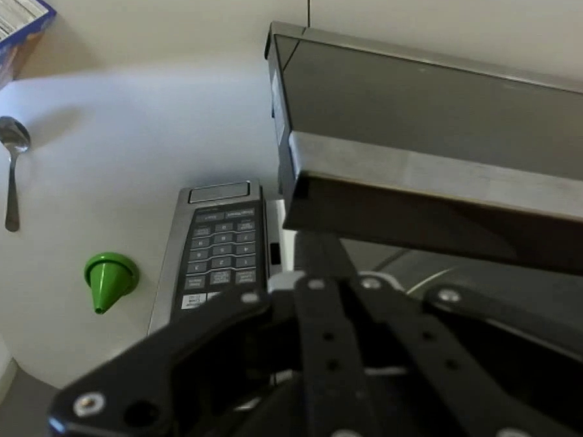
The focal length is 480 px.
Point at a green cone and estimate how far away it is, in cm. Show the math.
Position in the image: (111, 270)
Edges: (91, 290), (130, 259)
Size in the image = sqrt((130 - 91)^2 + (290 - 259)^2) = 50 px
Actual size ≈ 6.1 cm
Depth = focal length * actual size / size in the image = 480 * 6.1 / 50 = 58.6 cm
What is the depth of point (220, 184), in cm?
54.5
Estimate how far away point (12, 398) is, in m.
0.767
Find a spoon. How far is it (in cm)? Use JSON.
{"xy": [10, 131], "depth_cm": 51.0}
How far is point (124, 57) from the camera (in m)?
0.469
